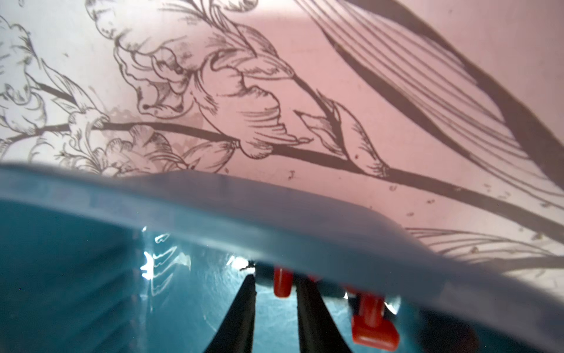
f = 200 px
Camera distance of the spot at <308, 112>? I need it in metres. 0.088 m or so.
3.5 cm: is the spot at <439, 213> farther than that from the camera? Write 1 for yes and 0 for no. 1
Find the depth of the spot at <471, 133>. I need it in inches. Depth: 3.1 in.
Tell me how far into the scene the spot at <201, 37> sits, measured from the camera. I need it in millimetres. 91 mm from the camera.
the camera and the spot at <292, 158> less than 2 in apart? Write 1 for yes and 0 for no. 0
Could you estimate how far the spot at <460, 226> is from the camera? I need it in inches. Approximately 3.3 in.
